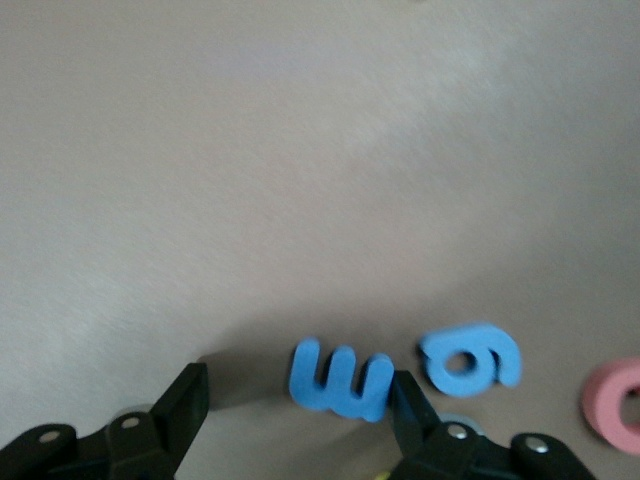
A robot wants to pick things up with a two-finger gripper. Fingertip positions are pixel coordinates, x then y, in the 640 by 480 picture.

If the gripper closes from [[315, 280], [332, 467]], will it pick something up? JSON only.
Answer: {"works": true}

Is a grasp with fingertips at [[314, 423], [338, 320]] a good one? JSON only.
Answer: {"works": true}

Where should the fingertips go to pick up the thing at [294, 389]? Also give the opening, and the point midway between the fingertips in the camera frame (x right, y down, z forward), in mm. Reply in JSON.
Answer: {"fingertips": [[327, 433], [355, 316]], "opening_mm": 46, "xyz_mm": [7, 49, 145]}

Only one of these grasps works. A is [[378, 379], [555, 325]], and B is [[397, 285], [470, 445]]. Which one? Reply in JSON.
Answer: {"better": "B", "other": "blocked"}

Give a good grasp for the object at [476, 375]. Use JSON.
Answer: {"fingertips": [[454, 294], [478, 413]]}

